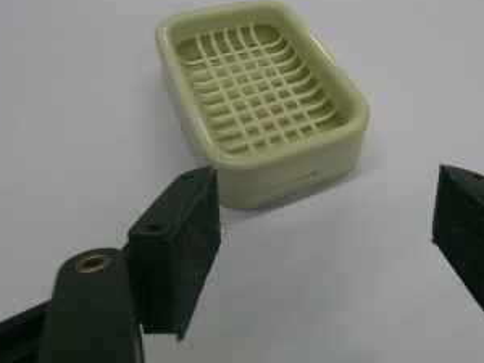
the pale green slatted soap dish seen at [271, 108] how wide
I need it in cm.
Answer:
8.5 centimetres.
